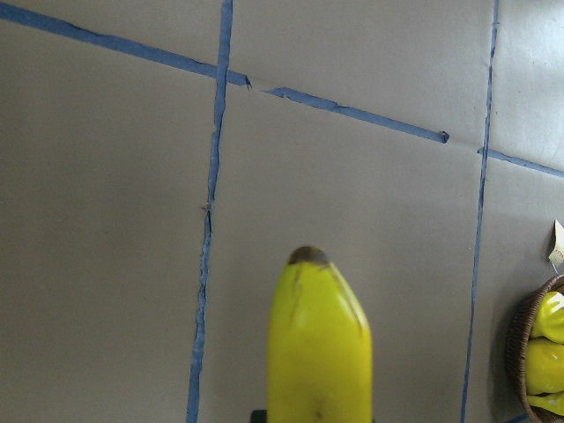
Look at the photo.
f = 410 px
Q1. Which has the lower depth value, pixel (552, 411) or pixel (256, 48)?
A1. Pixel (256, 48)

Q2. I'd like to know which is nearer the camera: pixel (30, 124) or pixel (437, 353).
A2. Pixel (30, 124)

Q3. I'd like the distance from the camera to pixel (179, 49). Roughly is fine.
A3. Approx. 312 mm

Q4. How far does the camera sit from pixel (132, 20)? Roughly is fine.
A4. Approx. 291 mm

